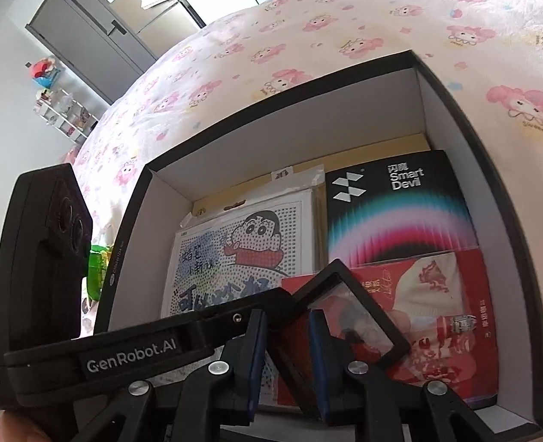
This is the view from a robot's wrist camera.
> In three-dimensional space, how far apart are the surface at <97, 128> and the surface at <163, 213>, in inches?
approx. 43.5 inches
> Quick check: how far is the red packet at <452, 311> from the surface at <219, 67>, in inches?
approx. 26.1 inches
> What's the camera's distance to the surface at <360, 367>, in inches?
approx. 2.8 inches
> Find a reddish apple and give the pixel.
no reddish apple in this image
